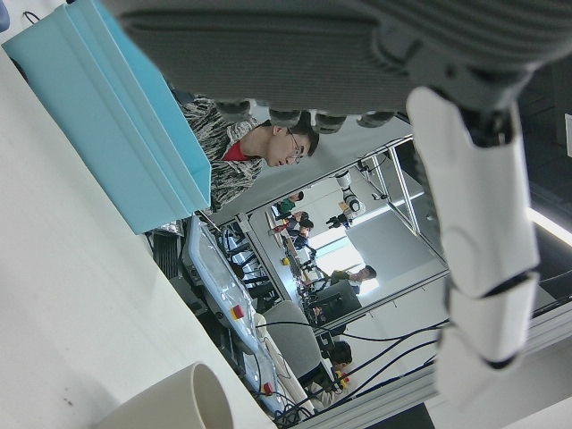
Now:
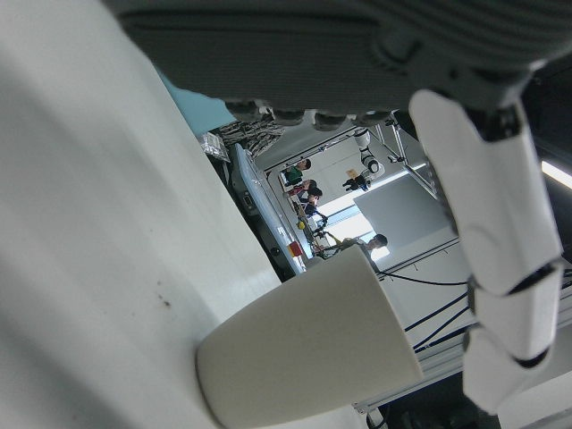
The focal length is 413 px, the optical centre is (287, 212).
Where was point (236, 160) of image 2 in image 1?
[188, 235]
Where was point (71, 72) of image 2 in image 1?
[18, 247]
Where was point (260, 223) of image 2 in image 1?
[205, 291]
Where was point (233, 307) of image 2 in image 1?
[141, 388]
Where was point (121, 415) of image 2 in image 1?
out of view
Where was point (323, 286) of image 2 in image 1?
[163, 396]
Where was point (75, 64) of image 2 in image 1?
[22, 238]
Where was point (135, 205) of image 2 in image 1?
[56, 333]
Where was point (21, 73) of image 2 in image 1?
out of view
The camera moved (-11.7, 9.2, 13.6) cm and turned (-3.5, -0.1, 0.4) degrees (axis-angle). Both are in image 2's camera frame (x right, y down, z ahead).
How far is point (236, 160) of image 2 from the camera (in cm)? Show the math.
Same point in image 1: (188, 235)
Lens distortion: small
With the camera's turn undone = (188, 235) rotated by (3.5, 0.1, -0.4) degrees = (189, 210)
Parallax in y = 210 − 160 = 50 px
Pixels from centre = 210 − 212 = -2 px
Depth = (focal length × move down − pixels from centre × move ahead) ÷ parallax = (413 × 9.2 − (-2) × 13.6) ÷ 50 = (3799.6 − (-27.2)) ÷ 50 = 3826.8 ÷ 50 = 76.5 cm
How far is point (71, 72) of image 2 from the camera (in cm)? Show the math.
Same point in image 1: (18, 247)
Lens distortion: small
With the camera's turn undone = (18, 247) rotated by (3.5, 0.1, -0.4) degrees = (20, 224)
Parallax in y = 224 − 72 = 152 px
Pixels from centre = 224 − 212 = 12 px
Depth = (focal length × move down − pixels from centre × move ahead) ÷ parallax = (413 × 9.2 − 12 × 13.6) ÷ 152 = (3799.6 − 163.2) ÷ 152 = 3636.4 ÷ 152 = 23.9 cm
